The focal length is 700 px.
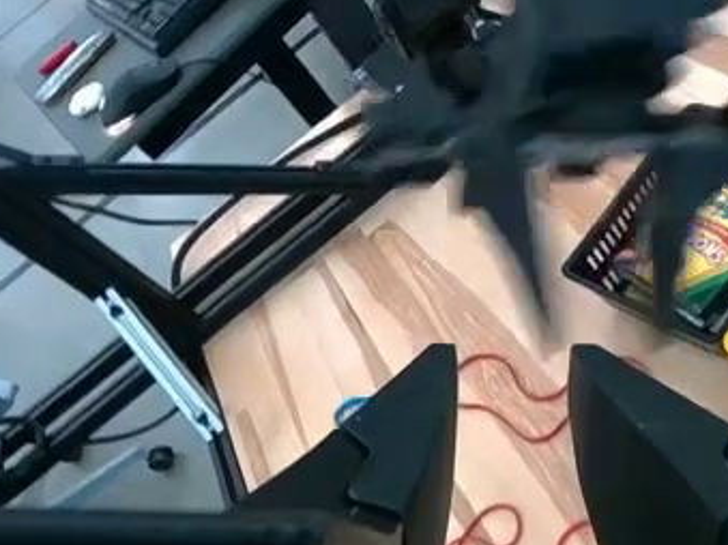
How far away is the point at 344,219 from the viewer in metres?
0.672

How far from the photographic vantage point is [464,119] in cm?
26.3

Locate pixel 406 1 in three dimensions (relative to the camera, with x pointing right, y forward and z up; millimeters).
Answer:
(33, 511, 201)

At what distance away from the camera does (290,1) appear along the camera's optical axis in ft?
3.068

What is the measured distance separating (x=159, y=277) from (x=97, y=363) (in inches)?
4.24

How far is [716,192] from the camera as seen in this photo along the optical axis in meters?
0.249

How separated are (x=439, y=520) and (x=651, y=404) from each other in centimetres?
2.9

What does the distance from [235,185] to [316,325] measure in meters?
0.138

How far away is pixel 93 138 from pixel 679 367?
2.602ft

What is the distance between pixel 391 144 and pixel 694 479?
21.2 centimetres

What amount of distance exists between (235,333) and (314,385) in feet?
0.418

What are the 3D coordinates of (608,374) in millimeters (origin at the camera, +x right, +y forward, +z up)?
(32, 89, -13)

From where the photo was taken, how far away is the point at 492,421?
46.7 cm

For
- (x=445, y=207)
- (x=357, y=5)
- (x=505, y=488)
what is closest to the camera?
(x=505, y=488)

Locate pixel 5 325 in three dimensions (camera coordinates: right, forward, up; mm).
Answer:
(-1359, 2854, -199)

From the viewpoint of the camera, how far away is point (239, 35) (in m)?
0.921

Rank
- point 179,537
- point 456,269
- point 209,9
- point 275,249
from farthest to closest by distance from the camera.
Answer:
1. point 209,9
2. point 275,249
3. point 456,269
4. point 179,537

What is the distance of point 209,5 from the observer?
0.985 m

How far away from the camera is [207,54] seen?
0.928 metres

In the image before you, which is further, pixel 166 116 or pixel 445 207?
pixel 166 116

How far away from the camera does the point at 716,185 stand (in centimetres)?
24.8

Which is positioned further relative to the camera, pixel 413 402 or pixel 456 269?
pixel 456 269
